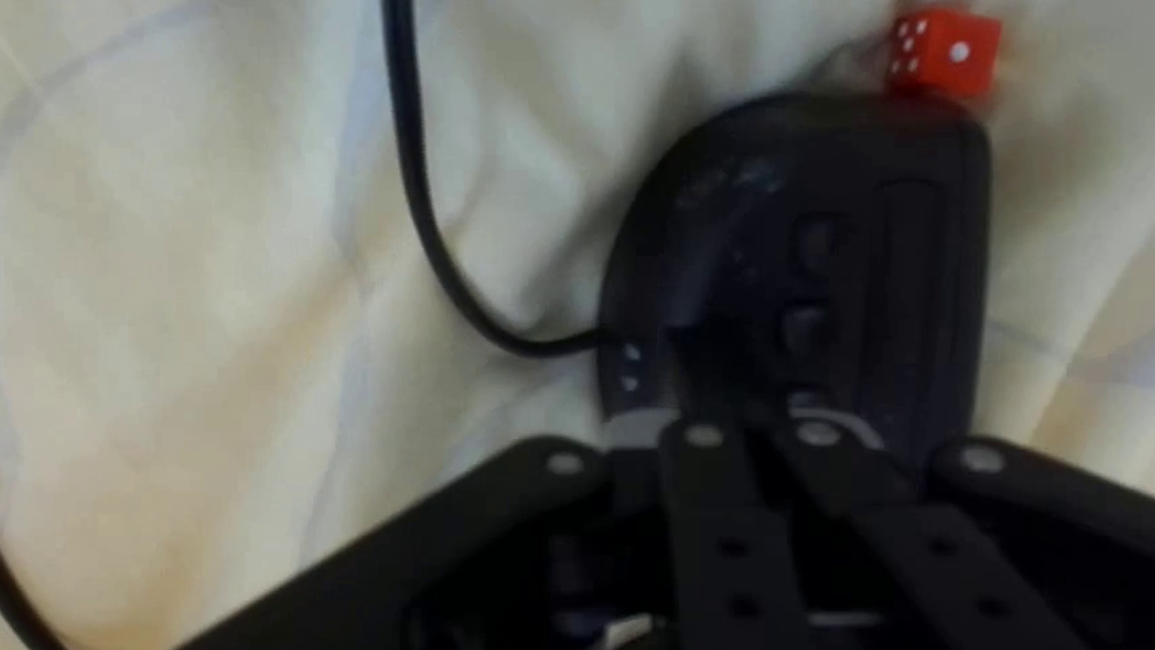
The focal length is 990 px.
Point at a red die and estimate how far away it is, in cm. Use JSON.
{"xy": [940, 37], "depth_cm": 19.0}
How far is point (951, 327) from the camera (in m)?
0.176
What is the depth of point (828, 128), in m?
0.167
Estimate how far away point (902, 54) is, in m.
0.194
